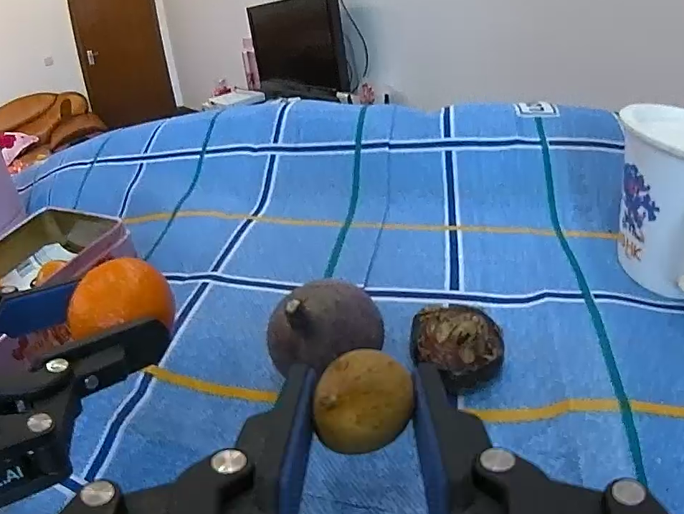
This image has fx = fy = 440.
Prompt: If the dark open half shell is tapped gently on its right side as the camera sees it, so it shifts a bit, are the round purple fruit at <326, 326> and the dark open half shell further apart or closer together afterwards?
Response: closer together

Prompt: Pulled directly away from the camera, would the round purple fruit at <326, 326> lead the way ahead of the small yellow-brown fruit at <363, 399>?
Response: yes

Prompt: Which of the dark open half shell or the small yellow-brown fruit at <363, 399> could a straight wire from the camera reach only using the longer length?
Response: the dark open half shell

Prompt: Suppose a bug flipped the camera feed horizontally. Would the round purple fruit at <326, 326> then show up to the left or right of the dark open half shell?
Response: right

